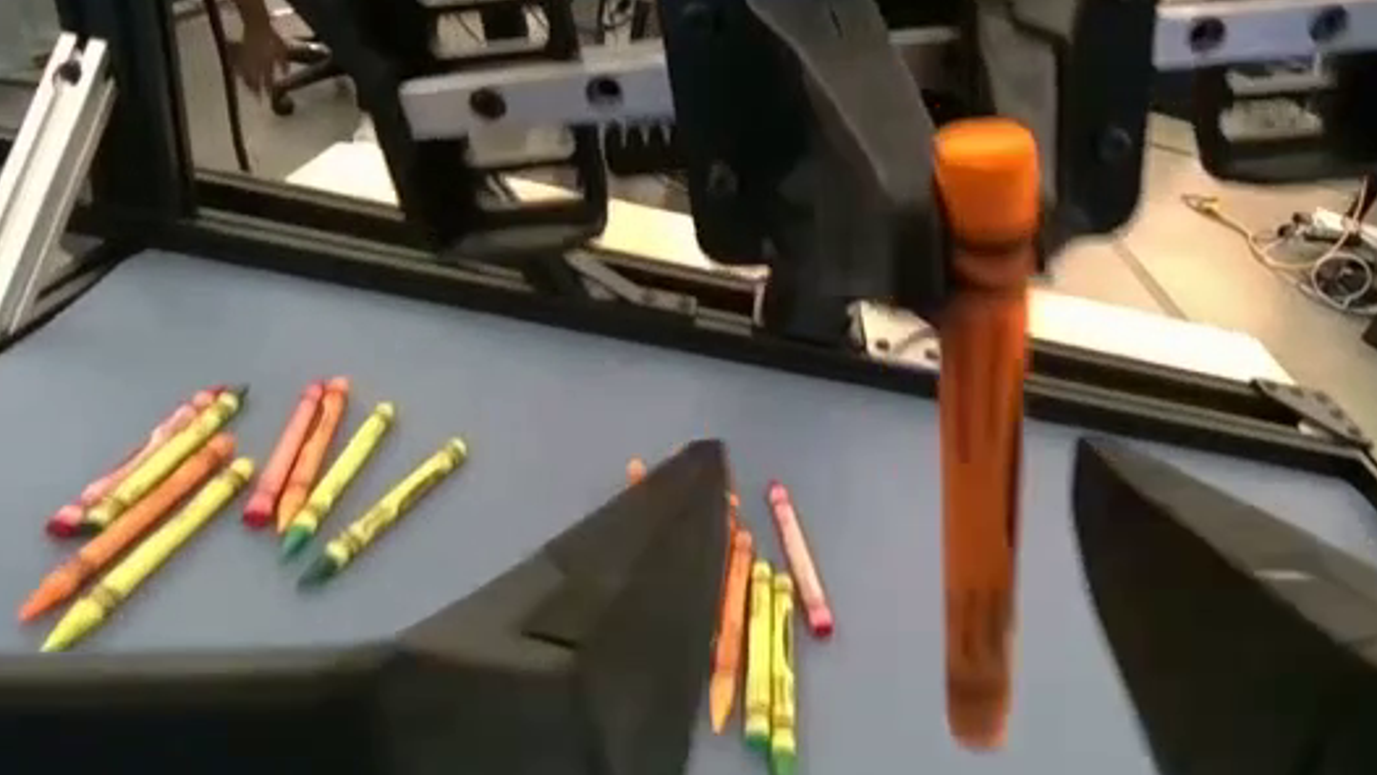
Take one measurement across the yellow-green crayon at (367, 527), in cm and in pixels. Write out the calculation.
Physical size ≈ 8.4 cm
Endpoints: (302, 584), (465, 444)
Apparent size = √((465 − 302)² + (584 − 444)²) = 215 px
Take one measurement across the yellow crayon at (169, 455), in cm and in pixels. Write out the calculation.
Physical size ≈ 7.8 cm
Endpoints: (89, 526), (241, 393)
Apparent size = √((241 − 89)² + (526 − 393)²) = 202 px
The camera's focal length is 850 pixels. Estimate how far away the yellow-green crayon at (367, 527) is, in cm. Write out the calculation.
Distance = focal length × physical size / apparent size = 850 × 8.4 / 215 = 33.2 cm
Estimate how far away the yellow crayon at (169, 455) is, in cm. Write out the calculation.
Distance = focal length × physical size / apparent size = 850 × 7.8 / 202 = 32.8 cm
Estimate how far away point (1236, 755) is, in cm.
7.1
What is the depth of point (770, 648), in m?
0.318
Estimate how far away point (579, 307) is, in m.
0.472
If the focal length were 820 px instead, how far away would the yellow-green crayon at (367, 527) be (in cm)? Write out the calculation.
Distance = focal length × physical size / apparent size = 820 × 8.4 / 215 = 32.0 cm
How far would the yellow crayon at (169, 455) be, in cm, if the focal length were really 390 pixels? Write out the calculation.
Distance = focal length × physical size / apparent size = 390 × 7.8 / 202 = 15.1 cm
